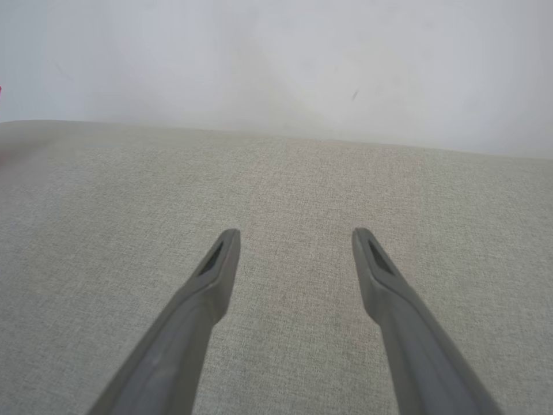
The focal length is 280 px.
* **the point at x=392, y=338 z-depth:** 7.1 cm
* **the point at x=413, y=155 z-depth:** 30.1 cm
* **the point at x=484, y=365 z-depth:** 13.9 cm
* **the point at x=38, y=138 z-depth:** 38.1 cm
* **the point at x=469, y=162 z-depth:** 28.2 cm
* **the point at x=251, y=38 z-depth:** 41.2 cm
